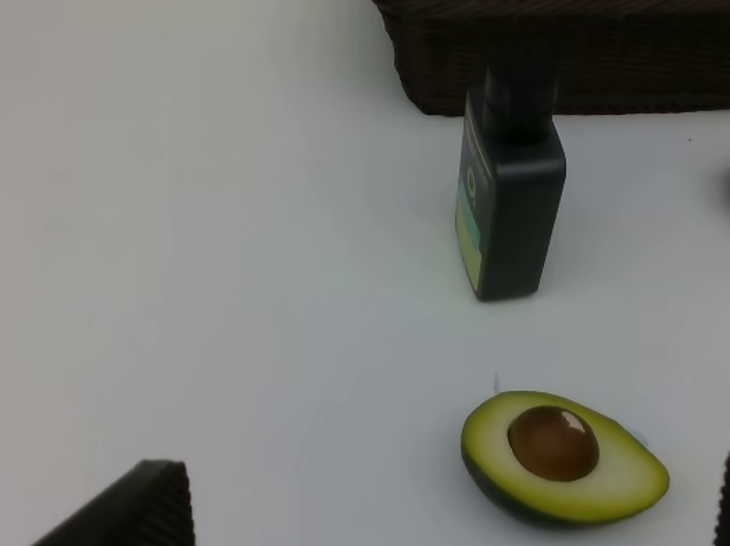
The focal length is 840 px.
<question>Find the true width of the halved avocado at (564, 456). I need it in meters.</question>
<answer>0.057 meters</answer>
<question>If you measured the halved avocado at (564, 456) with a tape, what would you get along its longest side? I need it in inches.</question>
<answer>3.4 inches</answer>
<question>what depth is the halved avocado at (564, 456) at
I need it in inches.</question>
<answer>14.0 inches</answer>
